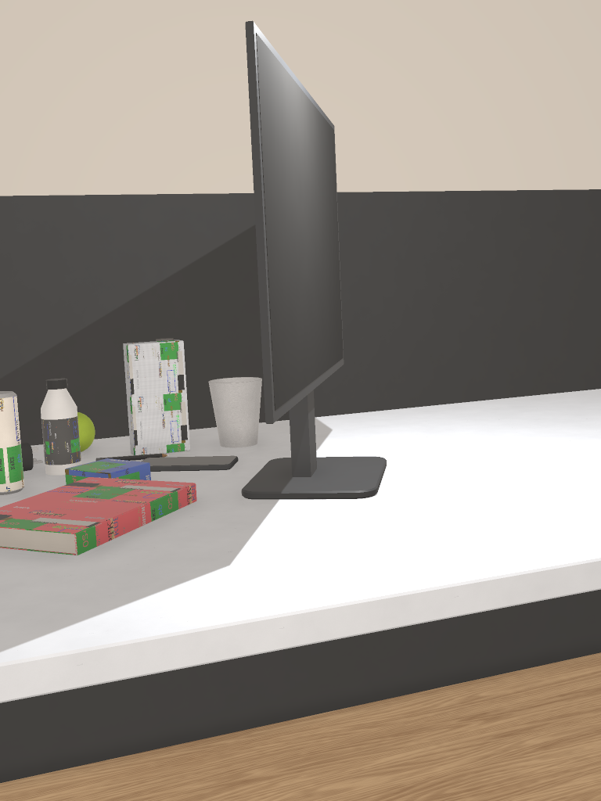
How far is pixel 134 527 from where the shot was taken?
101.8 cm

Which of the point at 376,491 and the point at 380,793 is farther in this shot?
the point at 380,793

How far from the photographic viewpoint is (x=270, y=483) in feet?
3.844

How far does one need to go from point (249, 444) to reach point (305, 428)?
328 millimetres

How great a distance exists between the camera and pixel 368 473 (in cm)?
120.6

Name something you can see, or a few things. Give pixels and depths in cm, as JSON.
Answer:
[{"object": "box", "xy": [156, 396], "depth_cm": 146.1}, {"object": "book", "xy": [88, 513], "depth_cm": 100.5}]

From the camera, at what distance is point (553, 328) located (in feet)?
7.035

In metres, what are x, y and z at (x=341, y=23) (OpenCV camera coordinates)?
(0.177, -1.629, 3.982)

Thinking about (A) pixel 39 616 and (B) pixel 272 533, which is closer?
(A) pixel 39 616

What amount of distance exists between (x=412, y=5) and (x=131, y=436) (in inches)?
124.79

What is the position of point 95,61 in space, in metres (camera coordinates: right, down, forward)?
(-0.875, -1.445, 3.932)

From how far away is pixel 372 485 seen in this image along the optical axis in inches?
44.74

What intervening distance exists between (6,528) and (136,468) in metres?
0.299

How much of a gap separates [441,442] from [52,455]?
1.960 feet

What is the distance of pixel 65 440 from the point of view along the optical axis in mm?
1337

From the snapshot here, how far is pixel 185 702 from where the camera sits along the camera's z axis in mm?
1924

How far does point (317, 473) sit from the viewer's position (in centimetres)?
122.0

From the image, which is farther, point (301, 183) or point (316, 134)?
point (316, 134)
